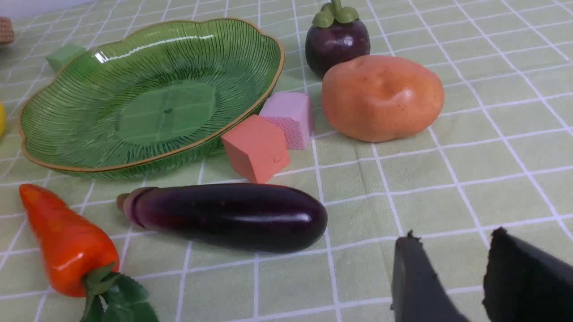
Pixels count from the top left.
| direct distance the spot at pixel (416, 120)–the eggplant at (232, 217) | 15.2 centimeters |
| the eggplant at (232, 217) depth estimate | 24.8 centimeters |
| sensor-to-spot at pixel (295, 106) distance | 32.7 centimeters |
